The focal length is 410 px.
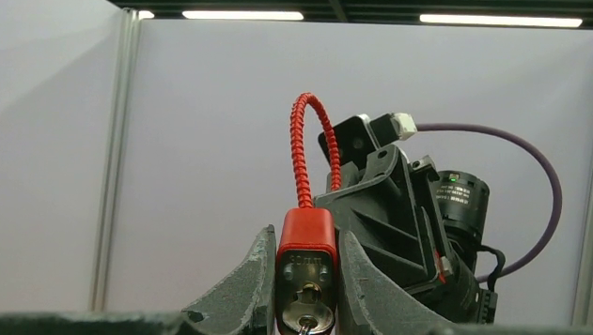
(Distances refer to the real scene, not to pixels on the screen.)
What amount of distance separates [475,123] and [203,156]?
1.899ft

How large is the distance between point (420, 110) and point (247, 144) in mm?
372

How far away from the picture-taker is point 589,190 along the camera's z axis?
2.283ft

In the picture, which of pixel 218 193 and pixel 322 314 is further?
pixel 218 193

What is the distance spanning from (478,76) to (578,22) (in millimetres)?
2885

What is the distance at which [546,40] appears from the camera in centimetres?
74.2

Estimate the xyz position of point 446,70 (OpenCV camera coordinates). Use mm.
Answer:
(294, -188, 790)

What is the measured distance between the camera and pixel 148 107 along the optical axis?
979mm

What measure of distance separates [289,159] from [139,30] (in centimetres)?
48.8

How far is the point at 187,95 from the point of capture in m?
0.952

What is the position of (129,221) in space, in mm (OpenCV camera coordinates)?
(-398, 131, 979)

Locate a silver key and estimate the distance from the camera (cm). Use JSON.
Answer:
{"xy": [307, 313], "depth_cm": 11.3}

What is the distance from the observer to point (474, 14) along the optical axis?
3052mm

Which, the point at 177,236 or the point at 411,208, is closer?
the point at 411,208

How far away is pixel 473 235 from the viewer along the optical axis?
0.308 m

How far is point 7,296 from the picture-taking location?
773 mm

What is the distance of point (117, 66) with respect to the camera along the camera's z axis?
980 mm

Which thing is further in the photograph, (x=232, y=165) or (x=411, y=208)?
(x=232, y=165)
